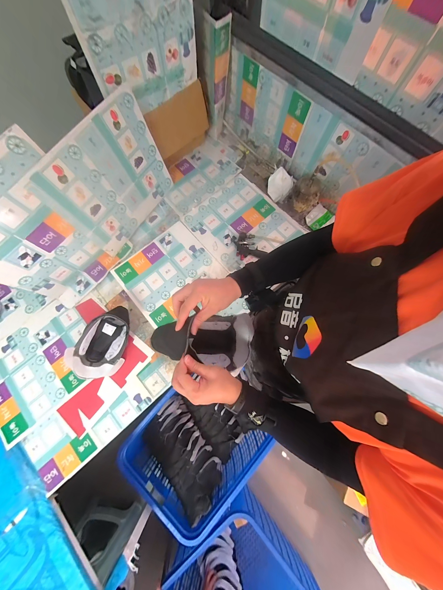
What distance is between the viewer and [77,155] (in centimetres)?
62.5

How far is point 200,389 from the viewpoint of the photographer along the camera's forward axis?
14.55 inches

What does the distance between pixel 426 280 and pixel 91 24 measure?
0.966 meters

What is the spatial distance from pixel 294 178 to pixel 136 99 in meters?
0.749

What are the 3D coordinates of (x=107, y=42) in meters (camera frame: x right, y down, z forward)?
(-0.327, -0.726, 0.574)

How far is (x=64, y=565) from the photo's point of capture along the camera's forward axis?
2.206 ft

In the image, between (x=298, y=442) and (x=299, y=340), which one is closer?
(x=299, y=340)

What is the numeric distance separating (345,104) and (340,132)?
0.079m

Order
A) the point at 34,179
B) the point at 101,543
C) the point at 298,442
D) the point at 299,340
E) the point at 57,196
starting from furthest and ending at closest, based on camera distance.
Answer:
1. the point at 101,543
2. the point at 57,196
3. the point at 34,179
4. the point at 298,442
5. the point at 299,340

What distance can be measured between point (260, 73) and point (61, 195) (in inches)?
35.57

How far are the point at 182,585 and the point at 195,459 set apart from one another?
0.586m

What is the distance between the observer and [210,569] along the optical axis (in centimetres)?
110.0

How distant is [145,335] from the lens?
832 millimetres

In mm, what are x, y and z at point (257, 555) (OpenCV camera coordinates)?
(224, 1643, 1258)

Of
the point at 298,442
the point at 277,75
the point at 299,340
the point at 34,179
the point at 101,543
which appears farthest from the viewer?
the point at 101,543

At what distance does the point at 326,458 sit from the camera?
1.251 feet

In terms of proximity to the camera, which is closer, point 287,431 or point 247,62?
point 287,431

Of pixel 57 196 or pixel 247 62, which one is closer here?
pixel 57 196

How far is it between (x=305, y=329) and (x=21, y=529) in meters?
1.185

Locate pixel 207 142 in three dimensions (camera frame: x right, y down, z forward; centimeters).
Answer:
(-7.7, -82.4, 107.7)

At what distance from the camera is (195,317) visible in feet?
1.339

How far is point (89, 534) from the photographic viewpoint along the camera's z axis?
115.4 centimetres

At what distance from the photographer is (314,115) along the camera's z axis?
76.6 cm
